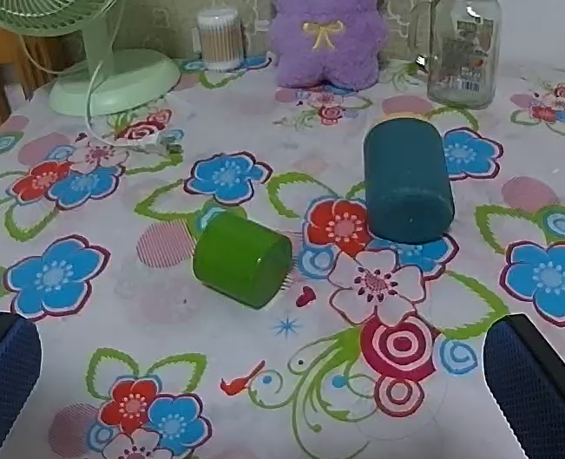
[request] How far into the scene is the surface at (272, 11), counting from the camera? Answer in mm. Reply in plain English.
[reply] From the viewpoint of this photo, the surface at (272, 11) is 666 mm away.
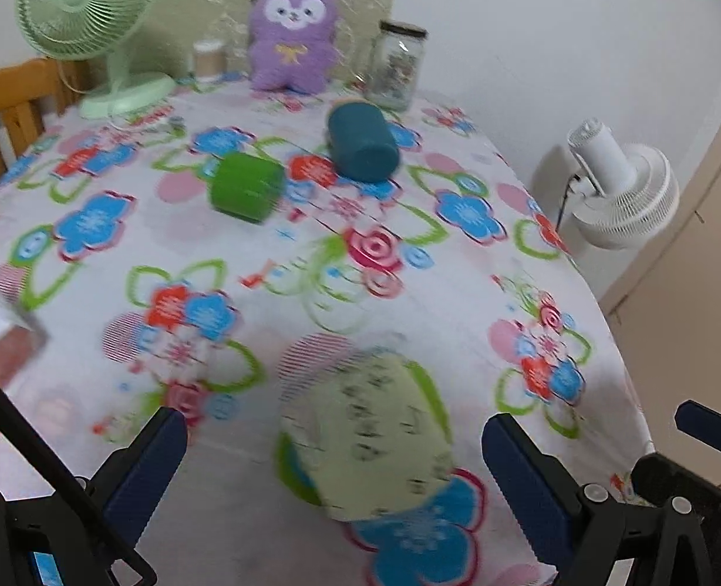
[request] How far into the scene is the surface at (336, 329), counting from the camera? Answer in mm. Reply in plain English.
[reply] From the viewpoint of this photo, the surface at (336, 329) is 239 mm away.
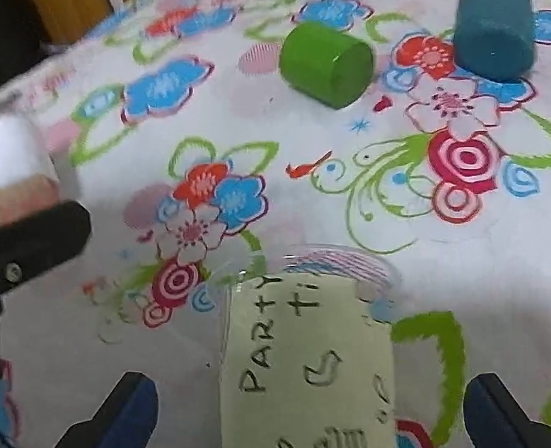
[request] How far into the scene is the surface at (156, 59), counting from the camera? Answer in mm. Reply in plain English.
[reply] From the viewpoint of this photo, the surface at (156, 59) is 404 mm away.
